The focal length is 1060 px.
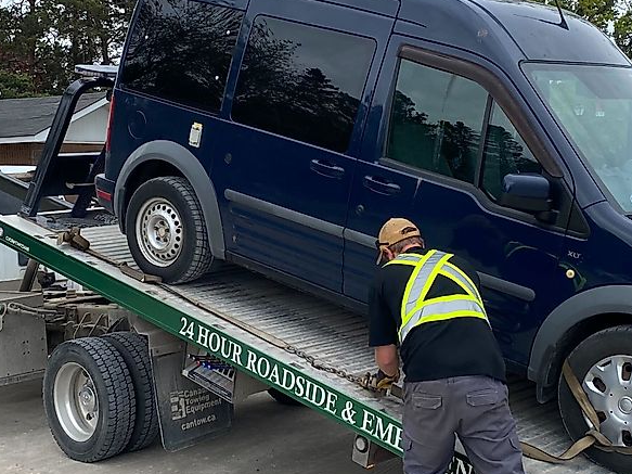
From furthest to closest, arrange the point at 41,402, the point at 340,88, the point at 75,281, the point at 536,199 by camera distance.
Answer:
the point at 41,402 → the point at 75,281 → the point at 340,88 → the point at 536,199

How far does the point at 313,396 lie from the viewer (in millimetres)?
5360

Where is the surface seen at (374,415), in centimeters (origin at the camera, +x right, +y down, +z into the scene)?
(28, 85, 505)

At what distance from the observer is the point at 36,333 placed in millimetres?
7710

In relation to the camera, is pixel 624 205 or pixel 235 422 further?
pixel 235 422

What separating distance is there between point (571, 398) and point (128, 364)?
291 centimetres

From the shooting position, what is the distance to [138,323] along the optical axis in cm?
669

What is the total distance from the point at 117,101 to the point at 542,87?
286cm

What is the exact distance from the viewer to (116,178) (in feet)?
22.3

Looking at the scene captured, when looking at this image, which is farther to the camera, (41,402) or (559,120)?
(41,402)

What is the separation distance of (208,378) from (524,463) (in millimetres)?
2311

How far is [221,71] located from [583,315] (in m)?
2.64

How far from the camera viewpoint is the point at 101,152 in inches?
303

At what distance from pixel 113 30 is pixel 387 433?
52.9 meters

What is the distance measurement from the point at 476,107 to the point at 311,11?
4.04 feet

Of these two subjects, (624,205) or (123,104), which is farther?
(123,104)

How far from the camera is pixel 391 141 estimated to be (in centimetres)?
550

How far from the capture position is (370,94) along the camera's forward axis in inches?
221

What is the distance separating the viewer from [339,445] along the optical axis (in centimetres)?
721

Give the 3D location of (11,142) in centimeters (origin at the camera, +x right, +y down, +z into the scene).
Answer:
(-765, -237, 2650)

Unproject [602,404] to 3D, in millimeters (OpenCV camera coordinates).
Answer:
(1291, 753, 4806)

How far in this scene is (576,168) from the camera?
16.2ft

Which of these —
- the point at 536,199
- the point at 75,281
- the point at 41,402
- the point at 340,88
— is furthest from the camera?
the point at 41,402
